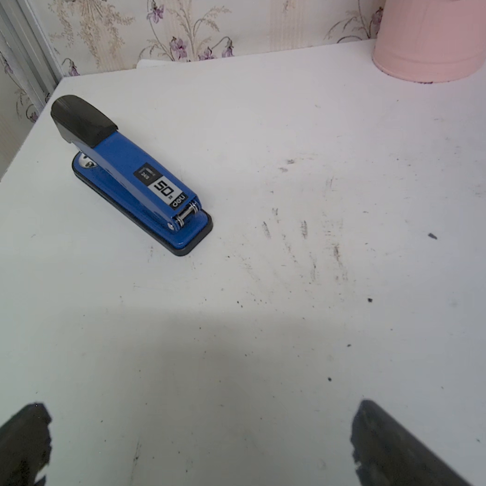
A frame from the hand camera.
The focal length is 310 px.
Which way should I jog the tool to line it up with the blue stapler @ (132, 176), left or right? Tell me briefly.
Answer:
Should be left.
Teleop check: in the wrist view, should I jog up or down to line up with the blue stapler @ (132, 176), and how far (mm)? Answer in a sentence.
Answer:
That's 30 millimetres up, gripper frame.
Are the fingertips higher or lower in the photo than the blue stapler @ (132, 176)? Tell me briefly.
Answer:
In the photo, the fingertips appear lower than the blue stapler @ (132, 176).
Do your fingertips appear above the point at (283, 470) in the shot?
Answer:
Yes.
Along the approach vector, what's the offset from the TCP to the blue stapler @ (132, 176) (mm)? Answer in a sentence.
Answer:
I'd say 138 millimetres.
